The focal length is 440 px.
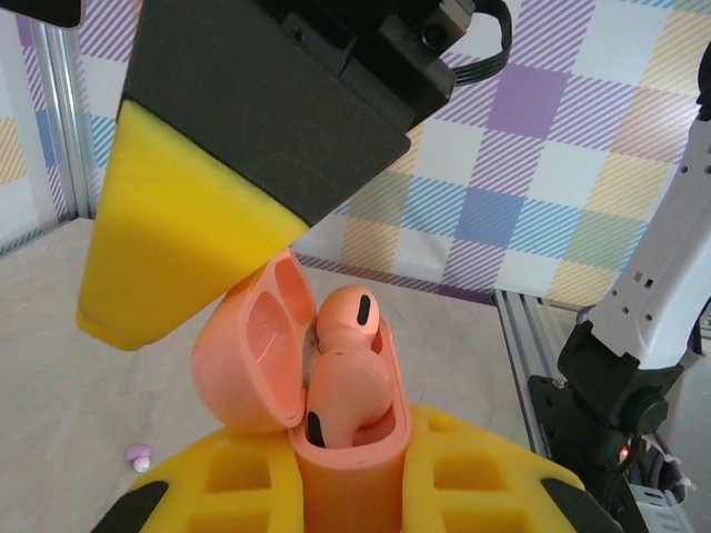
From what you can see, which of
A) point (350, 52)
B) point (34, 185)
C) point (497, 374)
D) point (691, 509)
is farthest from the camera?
point (34, 185)

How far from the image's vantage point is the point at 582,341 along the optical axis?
0.395 meters

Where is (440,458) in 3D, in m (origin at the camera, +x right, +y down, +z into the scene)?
(0.014, 0.029, 0.067)

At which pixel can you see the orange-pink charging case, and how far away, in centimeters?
(347, 471), 6.5 centimeters

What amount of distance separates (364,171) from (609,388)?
381 mm

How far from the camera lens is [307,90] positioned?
0.073 metres

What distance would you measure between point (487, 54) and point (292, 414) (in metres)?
0.604

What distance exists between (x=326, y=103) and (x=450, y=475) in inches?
2.52

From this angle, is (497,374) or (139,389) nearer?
(139,389)

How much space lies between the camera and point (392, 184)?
2.236 ft

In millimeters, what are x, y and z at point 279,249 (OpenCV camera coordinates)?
(-12, -3, 73)

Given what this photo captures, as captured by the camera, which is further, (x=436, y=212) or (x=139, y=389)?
(x=436, y=212)

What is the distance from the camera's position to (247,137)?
69 millimetres

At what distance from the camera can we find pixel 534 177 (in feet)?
2.114

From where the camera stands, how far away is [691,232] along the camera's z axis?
309mm

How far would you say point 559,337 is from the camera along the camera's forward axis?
0.635 metres

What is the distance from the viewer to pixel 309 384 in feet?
0.253

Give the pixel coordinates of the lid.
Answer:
[251,354]
